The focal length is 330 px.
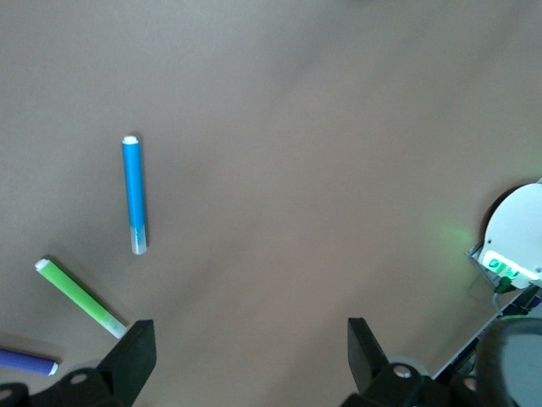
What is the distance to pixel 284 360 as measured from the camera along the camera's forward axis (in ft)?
1.706

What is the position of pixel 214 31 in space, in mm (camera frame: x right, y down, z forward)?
(-58, -172, 325)

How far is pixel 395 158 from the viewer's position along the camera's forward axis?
1.462 feet

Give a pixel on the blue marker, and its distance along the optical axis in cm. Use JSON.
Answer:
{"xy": [134, 191], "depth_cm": 34.1}

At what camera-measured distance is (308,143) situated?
1.307 ft

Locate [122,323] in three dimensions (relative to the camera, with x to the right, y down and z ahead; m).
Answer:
(-0.189, 0.149, 0.409)

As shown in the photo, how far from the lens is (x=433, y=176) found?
477 millimetres

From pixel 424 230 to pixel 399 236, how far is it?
0.153 feet

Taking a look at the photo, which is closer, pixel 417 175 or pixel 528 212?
pixel 417 175

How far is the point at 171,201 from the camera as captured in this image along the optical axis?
1.222 feet

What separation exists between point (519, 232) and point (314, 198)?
33.5cm

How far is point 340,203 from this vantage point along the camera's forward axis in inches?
17.47

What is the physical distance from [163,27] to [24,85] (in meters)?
0.135

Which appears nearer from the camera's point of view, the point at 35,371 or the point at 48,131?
the point at 48,131

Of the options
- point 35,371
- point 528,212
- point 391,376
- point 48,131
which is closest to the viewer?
point 391,376

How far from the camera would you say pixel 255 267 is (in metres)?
0.439

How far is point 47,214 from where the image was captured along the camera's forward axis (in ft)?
1.109

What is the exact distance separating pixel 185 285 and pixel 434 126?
0.394 m
